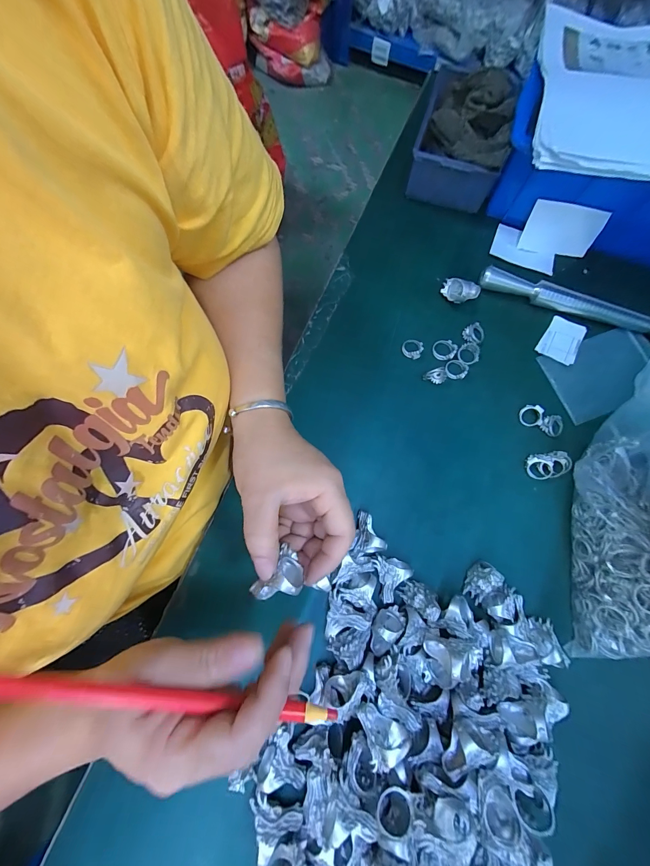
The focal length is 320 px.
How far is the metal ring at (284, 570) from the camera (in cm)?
20.8
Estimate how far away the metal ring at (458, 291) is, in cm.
33.6
